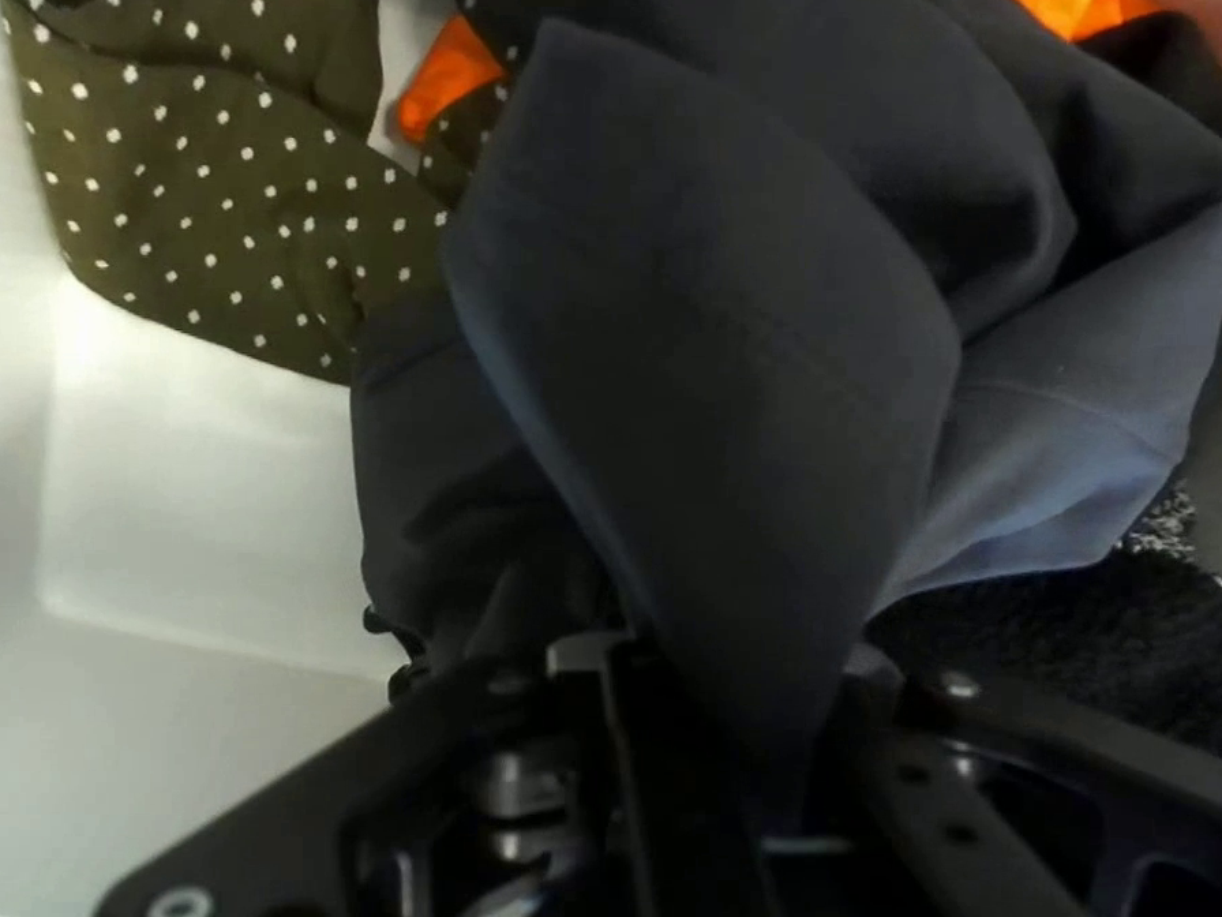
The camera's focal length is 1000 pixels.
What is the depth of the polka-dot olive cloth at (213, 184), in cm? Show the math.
Real size ≈ 10.9 cm
Edge pixels: (42, 184), (428, 184)
Size in the image = 428 - 42 = 386 px
Depth = focal length × real size / size in the image = 1000 × 10.9 / 386 = 28.2 cm
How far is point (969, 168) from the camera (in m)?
0.159
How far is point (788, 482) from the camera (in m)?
0.114
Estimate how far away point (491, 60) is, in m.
0.296
